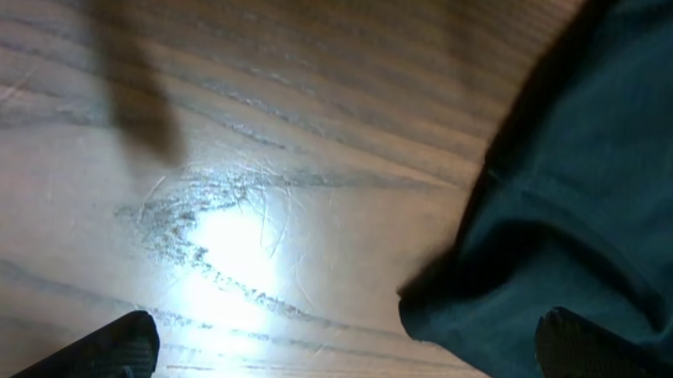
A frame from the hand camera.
In this image, the depth of point (457,271) is roughly 17 cm.
Of point (321,209) and point (121,148), the shallower in depth is point (121,148).
The 3D distance between point (457,271) and point (137,267) comes to 13 cm.
The estimated depth of point (122,351) from the camera is 8 cm.
Point (137,267) has a depth from the camera of 14 cm.
Of point (359,251) and point (273,171), the more distant from the viewpoint is point (359,251).
Measured in 3D, the distance from point (121,148) to point (359,251) is 9 cm.
